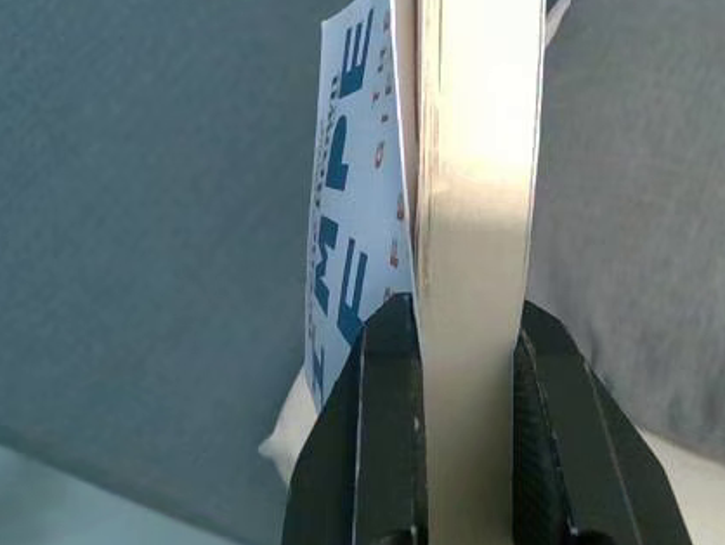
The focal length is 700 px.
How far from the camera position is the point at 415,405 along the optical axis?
7.5 cm

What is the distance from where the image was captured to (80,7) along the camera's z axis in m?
0.345

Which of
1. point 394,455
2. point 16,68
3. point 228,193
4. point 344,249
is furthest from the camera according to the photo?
point 228,193

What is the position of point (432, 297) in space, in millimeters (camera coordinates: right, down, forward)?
(8, 3, 82)

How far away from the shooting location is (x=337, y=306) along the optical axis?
17.8 cm

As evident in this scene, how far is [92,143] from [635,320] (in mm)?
296

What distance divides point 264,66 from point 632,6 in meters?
0.258

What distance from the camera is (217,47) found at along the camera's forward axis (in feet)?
1.358

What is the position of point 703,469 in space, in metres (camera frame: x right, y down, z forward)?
(0.182, 0.105, 0.374)

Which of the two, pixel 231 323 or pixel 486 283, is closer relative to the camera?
pixel 486 283

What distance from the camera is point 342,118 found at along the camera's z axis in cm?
20.7

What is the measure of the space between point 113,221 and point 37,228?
43 mm

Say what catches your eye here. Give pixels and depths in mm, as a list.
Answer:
- book [476, 92]: 81 mm

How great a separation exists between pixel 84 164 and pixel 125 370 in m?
0.137

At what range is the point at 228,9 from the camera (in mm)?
410

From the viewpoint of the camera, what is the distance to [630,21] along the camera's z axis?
1.499ft

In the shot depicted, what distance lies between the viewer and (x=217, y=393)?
1.690ft

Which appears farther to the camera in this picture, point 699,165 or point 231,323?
point 231,323
